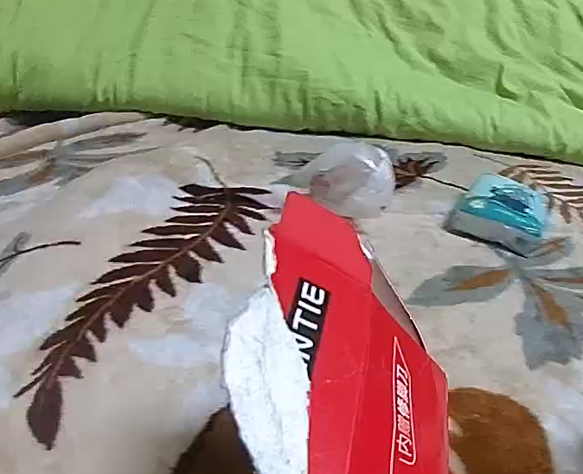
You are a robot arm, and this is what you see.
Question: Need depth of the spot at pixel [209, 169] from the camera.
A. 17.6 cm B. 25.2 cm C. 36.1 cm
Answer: C.

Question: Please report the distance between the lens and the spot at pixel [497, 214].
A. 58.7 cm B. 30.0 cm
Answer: B.

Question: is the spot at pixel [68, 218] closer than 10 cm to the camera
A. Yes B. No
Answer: B.

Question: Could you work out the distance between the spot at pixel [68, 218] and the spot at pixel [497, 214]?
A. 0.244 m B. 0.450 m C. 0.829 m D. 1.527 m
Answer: A.

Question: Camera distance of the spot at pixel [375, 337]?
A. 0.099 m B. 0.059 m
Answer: A.

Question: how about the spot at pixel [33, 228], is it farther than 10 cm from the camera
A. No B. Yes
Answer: B.

